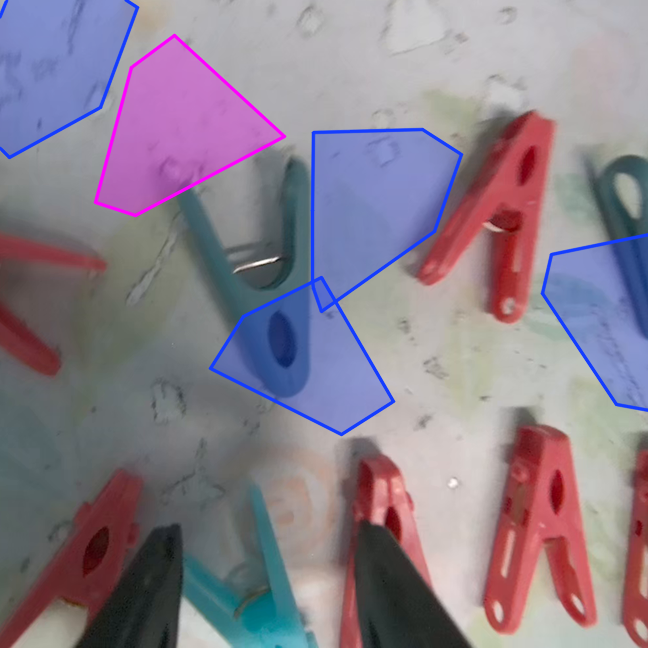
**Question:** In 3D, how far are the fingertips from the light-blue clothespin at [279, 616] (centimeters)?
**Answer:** 4.1 cm

